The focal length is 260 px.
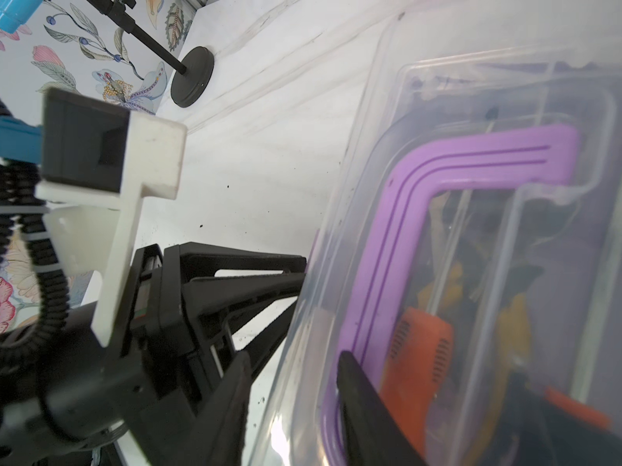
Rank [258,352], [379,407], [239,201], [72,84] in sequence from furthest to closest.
[72,84] → [239,201] → [258,352] → [379,407]

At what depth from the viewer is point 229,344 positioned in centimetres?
13.4

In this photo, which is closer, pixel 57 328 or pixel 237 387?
pixel 237 387

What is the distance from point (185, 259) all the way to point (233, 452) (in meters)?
0.099

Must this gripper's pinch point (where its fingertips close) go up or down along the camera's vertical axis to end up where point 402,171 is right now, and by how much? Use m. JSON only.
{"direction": "up", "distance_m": 0.069}

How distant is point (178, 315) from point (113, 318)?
1.13 inches

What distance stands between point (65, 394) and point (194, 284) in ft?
0.209

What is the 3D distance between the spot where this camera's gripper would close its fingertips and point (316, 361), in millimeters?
14

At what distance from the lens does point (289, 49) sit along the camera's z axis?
0.348 meters

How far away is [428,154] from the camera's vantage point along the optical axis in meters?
0.100

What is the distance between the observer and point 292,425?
0.103 meters

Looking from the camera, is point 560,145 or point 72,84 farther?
point 72,84

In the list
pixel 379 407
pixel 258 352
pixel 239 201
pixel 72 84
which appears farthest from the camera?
pixel 72 84

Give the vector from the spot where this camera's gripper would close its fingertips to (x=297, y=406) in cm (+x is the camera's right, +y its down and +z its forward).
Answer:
(0.3, 1.7, 0.8)

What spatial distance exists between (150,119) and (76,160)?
1.14 inches

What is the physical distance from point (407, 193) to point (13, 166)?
15.1 cm

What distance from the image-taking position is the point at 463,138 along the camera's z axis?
3.76 inches

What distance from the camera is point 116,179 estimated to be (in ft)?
0.300

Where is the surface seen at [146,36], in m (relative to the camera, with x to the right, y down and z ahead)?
(-0.270, -0.302, 0.394)

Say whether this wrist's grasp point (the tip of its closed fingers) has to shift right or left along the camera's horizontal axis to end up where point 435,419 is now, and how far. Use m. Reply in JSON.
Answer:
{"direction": "right", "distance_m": 0.049}

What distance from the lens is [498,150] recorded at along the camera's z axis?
87 millimetres

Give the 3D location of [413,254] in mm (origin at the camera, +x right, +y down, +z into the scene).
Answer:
(37, 7, 99)

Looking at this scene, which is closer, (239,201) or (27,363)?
(27,363)

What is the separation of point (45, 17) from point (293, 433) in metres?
0.699

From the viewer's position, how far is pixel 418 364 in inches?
3.74

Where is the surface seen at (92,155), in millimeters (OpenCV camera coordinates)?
(-78, -26, 87)

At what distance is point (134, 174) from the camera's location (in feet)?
0.306
